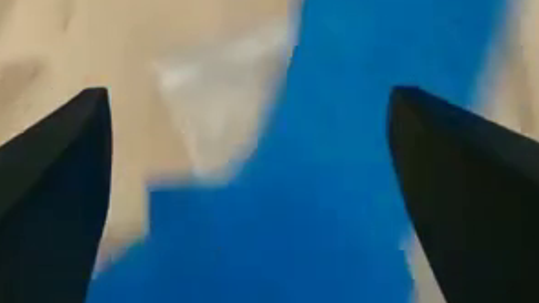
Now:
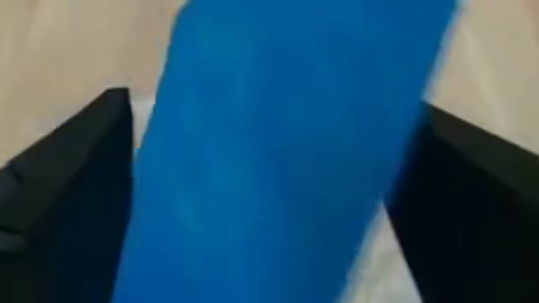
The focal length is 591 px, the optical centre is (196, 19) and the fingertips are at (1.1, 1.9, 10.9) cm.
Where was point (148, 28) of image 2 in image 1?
out of view
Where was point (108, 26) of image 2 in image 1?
out of view
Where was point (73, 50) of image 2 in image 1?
out of view
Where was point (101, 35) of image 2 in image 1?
out of view
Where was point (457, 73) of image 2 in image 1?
out of view
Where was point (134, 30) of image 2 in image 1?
out of view
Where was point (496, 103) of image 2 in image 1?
out of view
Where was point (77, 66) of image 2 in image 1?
[190, 9]
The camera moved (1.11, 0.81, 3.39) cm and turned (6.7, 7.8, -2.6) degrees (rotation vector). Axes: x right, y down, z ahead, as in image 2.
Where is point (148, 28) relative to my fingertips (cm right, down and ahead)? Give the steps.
Same point in image 1: out of view, so can't triangulate
Depth ≈ 36.5 cm
Right of the camera = (x − centre x) × depth ÷ focal length = (148 − 196) × 36.5 ÷ 591 = -3.0 cm
Down from the camera = (y − centre y) × depth ÷ focal length = (28 − 19) × 36.5 ÷ 591 = 0.6 cm
From the fingertips = (right, down, depth) − fingertips = (-3.0, 0.6, 36.5) − (1.1, 1.9, 10.9) = (-4.1, -1.3, 25.6) cm
Between the fingers? no
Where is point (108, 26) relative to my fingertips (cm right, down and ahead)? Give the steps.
Same point in image 1: out of view, so can't triangulate
Depth ≈ 36.6 cm
Right of the camera = (x − centre x) × depth ÷ focal length = (108 − 196) × 36.6 ÷ 591 = -5.4 cm
Down from the camera = (y − centre y) × depth ÷ focal length = (26 − 19) × 36.6 ÷ 591 = 0.4 cm
From the fingertips = (right, down, depth) − fingertips = (-5.4, 0.4, 36.6) − (1.1, 1.9, 10.9) = (-6.5, -1.5, 25.7) cm
Between the fingers? no
